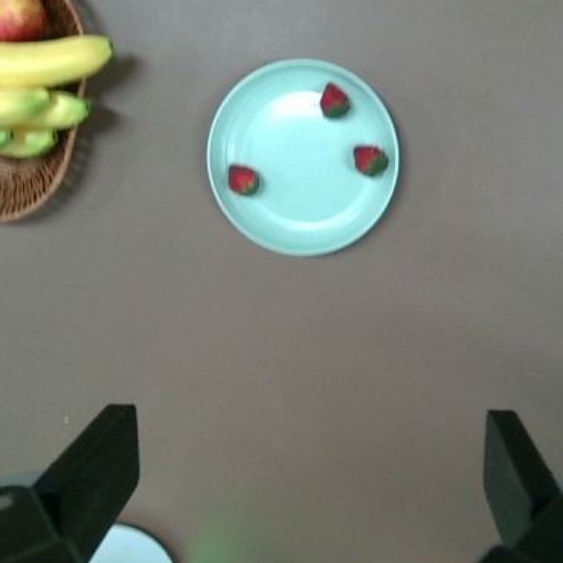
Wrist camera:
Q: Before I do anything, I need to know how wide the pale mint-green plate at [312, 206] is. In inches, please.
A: ~8 inches
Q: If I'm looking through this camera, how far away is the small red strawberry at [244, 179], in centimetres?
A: ~61 centimetres
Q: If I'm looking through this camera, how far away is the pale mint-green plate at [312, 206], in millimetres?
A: ~635 millimetres
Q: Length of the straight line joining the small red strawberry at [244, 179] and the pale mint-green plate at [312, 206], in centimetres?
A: ~8 centimetres
